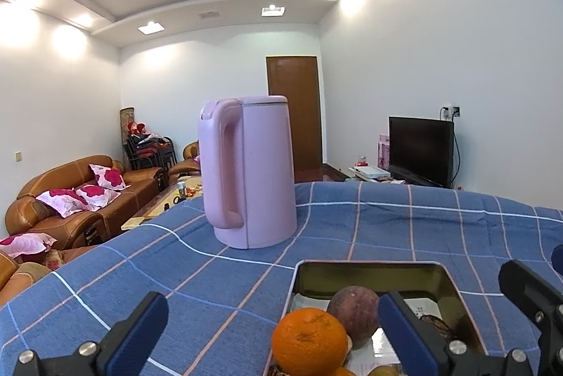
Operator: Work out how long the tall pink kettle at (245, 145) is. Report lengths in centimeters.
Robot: 20.7
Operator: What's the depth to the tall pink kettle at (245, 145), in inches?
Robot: 12.4
